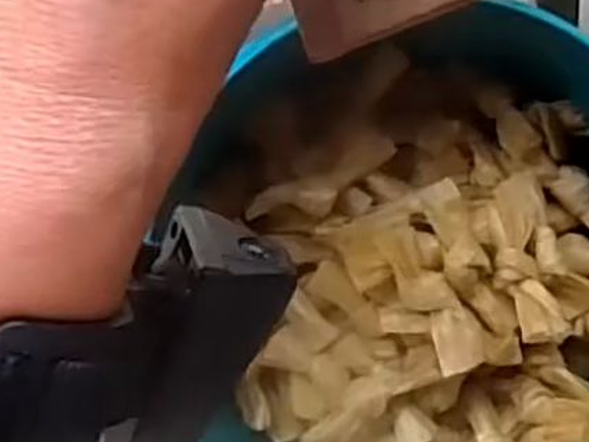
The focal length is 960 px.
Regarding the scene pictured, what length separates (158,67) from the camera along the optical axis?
0.585 ft

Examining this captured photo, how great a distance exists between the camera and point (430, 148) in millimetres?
512

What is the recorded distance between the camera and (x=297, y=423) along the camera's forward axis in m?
0.496

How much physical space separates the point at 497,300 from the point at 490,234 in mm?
33

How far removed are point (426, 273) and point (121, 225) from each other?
296 mm

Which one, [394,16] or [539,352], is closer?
[394,16]

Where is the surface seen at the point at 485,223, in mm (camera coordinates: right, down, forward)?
(96, 1, 479)

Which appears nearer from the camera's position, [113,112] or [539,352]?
[113,112]

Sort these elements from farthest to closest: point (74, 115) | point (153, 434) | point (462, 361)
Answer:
point (462, 361), point (153, 434), point (74, 115)

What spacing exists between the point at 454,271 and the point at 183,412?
252 mm

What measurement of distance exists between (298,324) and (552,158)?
0.155 metres

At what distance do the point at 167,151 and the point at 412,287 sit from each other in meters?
0.296

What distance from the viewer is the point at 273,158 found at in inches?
19.58

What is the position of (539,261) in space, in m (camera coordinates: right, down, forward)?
(0.122, 0.020, 0.470)

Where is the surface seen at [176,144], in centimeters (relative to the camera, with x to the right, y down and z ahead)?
(-2.3, -1.5, 18.8)

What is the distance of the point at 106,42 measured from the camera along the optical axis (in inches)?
6.88

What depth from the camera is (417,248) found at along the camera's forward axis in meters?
0.469

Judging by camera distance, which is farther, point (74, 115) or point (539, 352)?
point (539, 352)

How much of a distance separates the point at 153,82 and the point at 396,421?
33.1 cm

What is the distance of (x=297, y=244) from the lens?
1.653 feet

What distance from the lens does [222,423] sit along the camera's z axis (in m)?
0.483

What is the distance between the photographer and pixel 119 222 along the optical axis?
7.41 inches

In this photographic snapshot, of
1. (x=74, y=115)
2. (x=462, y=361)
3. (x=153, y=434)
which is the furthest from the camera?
(x=462, y=361)
